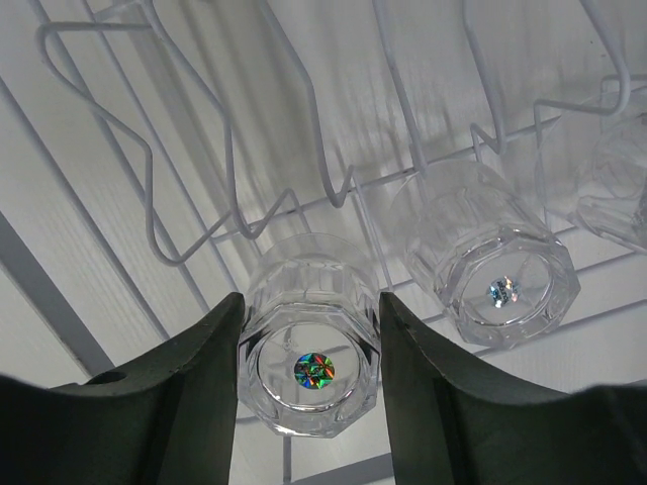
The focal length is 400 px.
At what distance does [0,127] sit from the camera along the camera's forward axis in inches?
7.79

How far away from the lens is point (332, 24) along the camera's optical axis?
0.187 metres

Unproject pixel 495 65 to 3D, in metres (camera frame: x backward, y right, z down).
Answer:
(-0.197, 0.087, -0.091)

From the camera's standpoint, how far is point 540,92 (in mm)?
203

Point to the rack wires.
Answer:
(201,240)

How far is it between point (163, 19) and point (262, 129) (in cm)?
6.6

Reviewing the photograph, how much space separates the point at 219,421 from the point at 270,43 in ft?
0.549

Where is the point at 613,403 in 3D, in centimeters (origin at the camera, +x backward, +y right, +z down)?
(-3.5, 2.6, 1.4)

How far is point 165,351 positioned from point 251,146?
14.1cm

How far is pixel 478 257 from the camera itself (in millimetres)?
138

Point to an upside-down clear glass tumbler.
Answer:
(308, 353)

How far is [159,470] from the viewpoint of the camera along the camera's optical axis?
2.58 inches

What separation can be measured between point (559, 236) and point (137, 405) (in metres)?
0.250

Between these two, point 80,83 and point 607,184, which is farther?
point 80,83

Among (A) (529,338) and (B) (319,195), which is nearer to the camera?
(A) (529,338)

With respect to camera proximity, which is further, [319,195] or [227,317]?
[319,195]

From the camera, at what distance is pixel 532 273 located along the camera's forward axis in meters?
0.139

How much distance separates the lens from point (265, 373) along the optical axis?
0.125 meters

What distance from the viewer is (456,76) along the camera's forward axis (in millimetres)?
198
